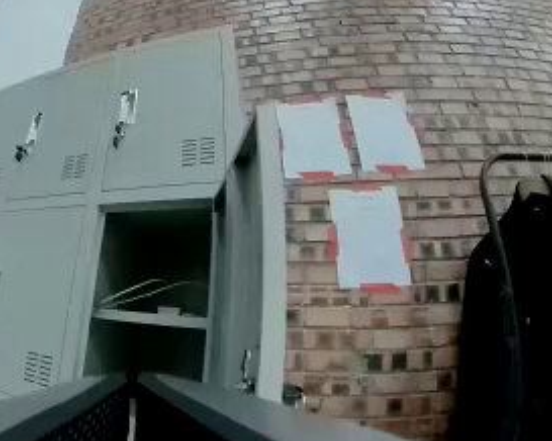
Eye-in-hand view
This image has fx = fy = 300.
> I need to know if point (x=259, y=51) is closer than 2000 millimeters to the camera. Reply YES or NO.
YES
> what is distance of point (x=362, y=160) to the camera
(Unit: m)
1.034 meters
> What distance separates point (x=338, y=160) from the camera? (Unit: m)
1.033 meters
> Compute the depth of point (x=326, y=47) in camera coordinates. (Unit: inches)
47.8 inches
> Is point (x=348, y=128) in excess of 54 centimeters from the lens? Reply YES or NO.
YES
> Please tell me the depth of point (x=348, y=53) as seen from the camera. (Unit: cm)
120.1 centimeters
